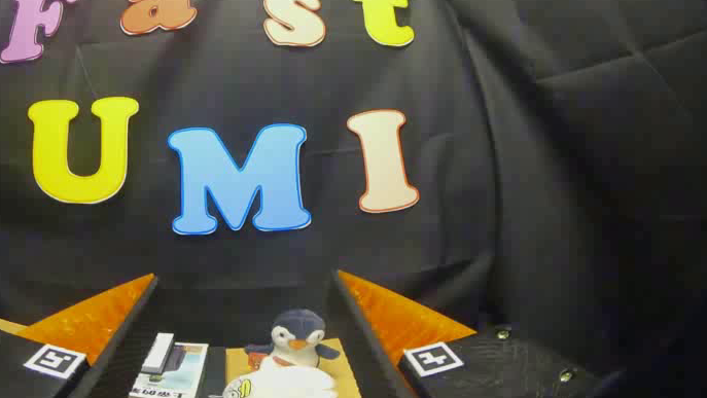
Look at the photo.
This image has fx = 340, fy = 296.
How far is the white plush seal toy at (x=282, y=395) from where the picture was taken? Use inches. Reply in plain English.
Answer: The white plush seal toy at (x=282, y=395) has a depth from the camera of 18.3 in.
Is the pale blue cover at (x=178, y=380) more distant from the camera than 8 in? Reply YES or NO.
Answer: YES.
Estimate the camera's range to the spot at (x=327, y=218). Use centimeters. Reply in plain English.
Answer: The distance from the camera to the spot at (x=327, y=218) is 87.5 cm.
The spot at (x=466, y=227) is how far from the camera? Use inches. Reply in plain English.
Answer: Along the camera's viewing axis, the spot at (x=466, y=227) is 37.4 in out.
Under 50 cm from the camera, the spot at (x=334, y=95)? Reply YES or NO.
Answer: NO.
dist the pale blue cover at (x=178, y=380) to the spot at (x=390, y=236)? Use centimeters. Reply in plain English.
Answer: Straight-line distance, the pale blue cover at (x=178, y=380) to the spot at (x=390, y=236): 64.6 cm.
